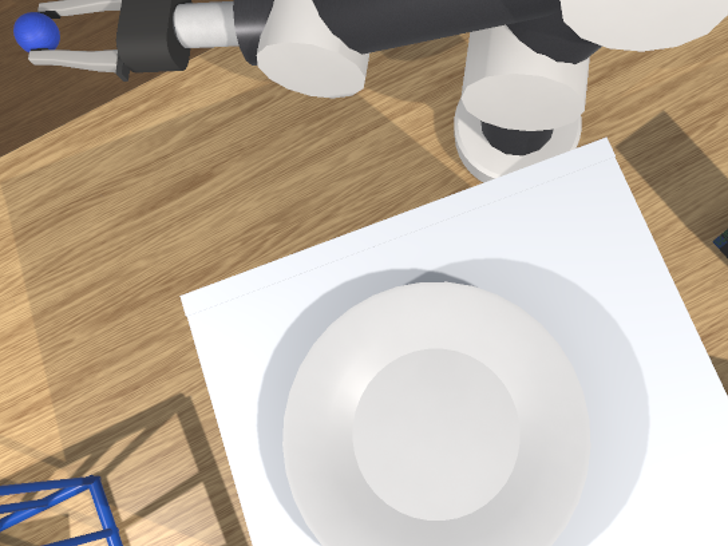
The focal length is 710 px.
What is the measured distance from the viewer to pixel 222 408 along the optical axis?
432 mm

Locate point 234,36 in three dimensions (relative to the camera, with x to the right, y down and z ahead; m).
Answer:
(-0.118, -0.218, 0.664)

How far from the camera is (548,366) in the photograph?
39.4cm

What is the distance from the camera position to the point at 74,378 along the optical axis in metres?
0.760

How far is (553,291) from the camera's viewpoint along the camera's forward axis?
41.8 centimetres

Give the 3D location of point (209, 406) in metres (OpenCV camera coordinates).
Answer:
(-0.155, 0.135, 0.732)

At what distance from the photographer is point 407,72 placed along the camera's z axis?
2.573 ft

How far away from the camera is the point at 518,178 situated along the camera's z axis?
1.433 ft

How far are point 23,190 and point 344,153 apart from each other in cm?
36.1

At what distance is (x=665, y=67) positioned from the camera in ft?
2.435

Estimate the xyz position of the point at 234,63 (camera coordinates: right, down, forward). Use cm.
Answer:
(-14.5, -23.8, 81.7)

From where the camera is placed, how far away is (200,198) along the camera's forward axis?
78.5 centimetres

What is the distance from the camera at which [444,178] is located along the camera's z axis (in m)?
0.750
